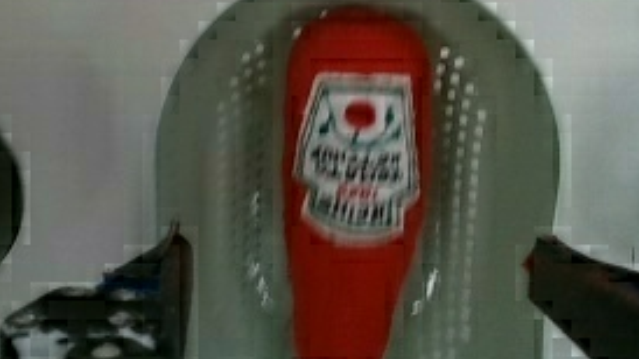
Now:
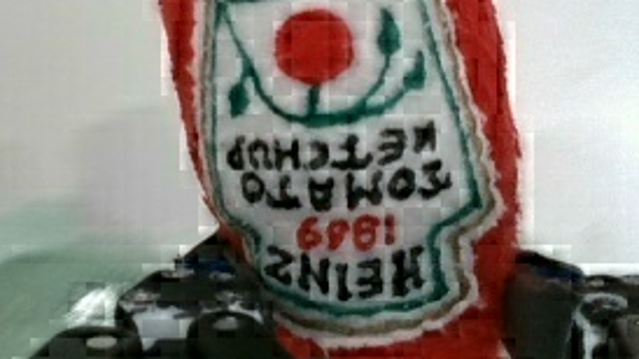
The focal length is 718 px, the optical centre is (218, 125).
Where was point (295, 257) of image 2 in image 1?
moved
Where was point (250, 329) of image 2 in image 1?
on the gripper
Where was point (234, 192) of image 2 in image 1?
moved
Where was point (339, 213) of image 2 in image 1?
moved
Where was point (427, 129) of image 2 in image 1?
moved
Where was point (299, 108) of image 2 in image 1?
moved
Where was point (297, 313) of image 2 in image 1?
moved
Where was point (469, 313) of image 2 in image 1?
moved
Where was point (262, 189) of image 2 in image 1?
moved
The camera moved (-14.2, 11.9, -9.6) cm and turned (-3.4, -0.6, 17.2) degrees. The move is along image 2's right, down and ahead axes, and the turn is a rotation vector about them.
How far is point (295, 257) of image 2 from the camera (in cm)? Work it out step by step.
Match in image 1: it moved, so can't triangulate
Estimated depth: about 14.1 cm
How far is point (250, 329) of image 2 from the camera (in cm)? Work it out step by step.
Match in image 1: it moves with the camera, so can't triangulate
Estimated depth: about 11.0 cm
